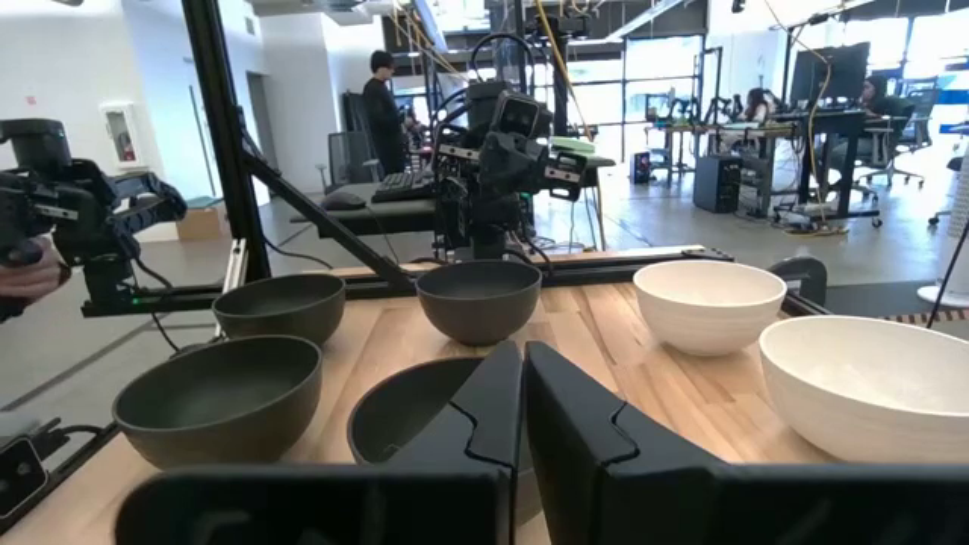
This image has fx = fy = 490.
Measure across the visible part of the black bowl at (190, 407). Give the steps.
Actual size ~ 14.8 cm
Edges: (112, 408), (317, 395)
Size in the image = sqrt((317 - 112)**2 + (408 - 395)**2) = 205 px
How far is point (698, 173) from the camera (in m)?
5.103
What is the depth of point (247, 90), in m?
5.100
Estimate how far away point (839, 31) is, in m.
4.475
